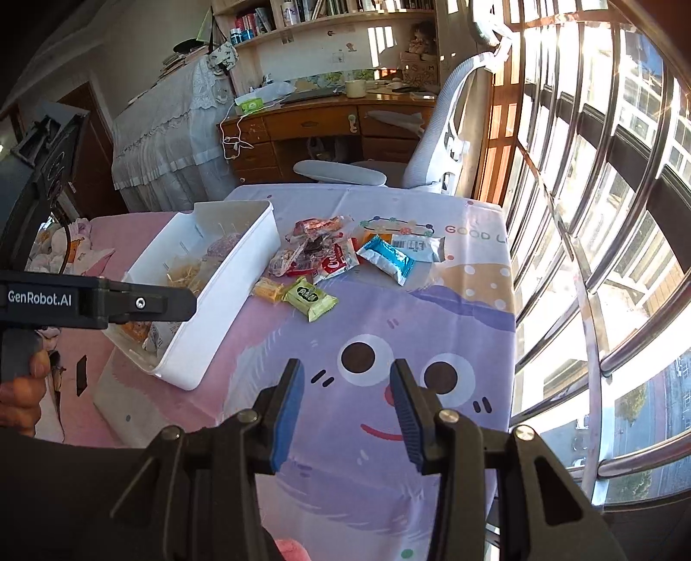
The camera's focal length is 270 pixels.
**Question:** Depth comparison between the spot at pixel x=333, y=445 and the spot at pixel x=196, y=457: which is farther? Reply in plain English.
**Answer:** When the spot at pixel x=333, y=445 and the spot at pixel x=196, y=457 are compared by camera distance, the farther is the spot at pixel x=333, y=445.

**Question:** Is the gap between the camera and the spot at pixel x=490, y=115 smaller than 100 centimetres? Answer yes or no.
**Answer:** Yes

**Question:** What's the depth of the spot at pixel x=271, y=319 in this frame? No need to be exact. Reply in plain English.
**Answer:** The camera sees the spot at pixel x=271, y=319 at a depth of 37 centimetres.

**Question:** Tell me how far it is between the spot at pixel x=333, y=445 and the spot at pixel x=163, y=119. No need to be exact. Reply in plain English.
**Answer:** The straight-line distance between the spot at pixel x=333, y=445 and the spot at pixel x=163, y=119 is 203 centimetres.

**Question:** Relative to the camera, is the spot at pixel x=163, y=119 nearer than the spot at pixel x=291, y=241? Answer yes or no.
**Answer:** No

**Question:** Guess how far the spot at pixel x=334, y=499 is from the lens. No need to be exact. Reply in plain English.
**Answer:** From the lens, the spot at pixel x=334, y=499 is about 22 centimetres away.

